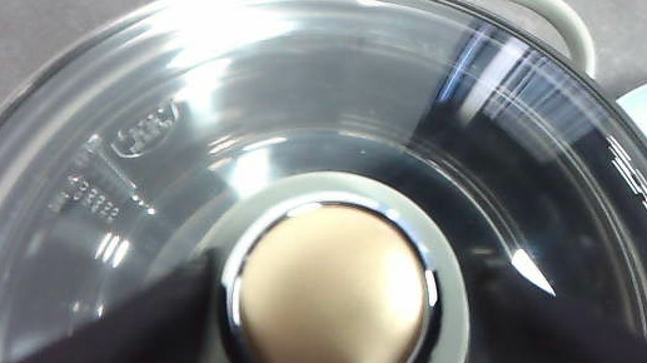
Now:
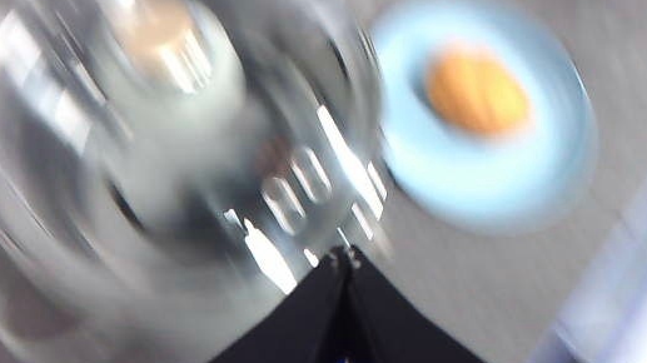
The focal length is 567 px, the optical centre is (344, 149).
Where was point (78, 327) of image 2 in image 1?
out of view
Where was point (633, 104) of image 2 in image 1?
out of view
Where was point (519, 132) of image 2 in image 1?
out of view
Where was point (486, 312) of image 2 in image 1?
out of view
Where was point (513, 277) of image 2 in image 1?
out of view
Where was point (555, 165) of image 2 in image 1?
out of view
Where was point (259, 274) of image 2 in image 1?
out of view
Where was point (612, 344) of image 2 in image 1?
out of view
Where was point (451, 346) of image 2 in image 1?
on the gripper
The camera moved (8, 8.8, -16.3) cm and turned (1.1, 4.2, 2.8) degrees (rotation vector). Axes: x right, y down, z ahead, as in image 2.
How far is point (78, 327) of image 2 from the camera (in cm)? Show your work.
Same point in image 1: out of view, so can't triangulate
Estimated depth ≈ 40.9 cm
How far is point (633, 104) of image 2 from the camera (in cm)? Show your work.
Same point in image 1: out of view, so can't triangulate
Estimated depth ≈ 52.5 cm
